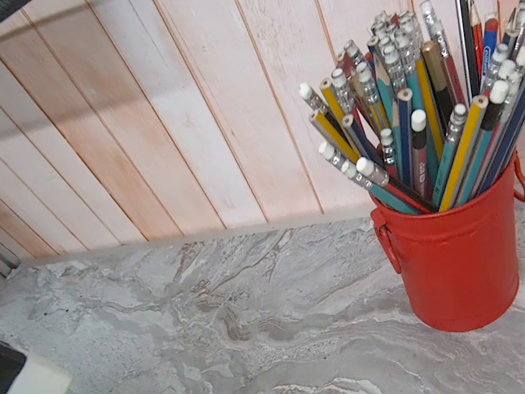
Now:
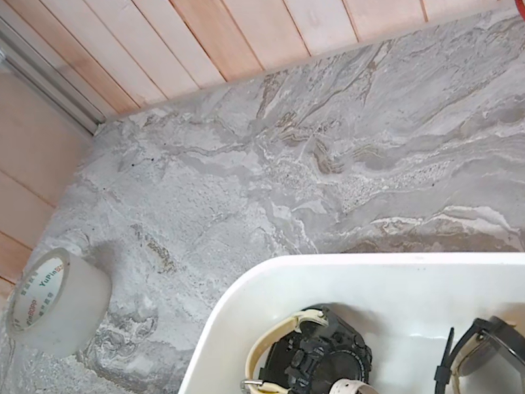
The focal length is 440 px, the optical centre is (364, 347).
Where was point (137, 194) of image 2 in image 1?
[47, 343]
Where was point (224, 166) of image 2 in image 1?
[139, 324]
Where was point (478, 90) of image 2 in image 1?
[361, 279]
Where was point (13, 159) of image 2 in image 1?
out of view
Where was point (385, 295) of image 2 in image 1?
out of view
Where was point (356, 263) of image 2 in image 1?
out of view
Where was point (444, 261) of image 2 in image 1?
out of view
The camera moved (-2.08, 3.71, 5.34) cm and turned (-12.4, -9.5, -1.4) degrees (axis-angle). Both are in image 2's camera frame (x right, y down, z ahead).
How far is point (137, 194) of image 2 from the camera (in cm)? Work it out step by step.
Same point in image 1: (47, 343)
Lens distortion: small, but non-square pixels can throw off triangulation
Depth ~ 53.9 cm
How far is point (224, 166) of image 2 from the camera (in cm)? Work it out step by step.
Same point in image 1: (139, 324)
Lens distortion: small, but non-square pixels can throw off triangulation
Depth ~ 47.3 cm
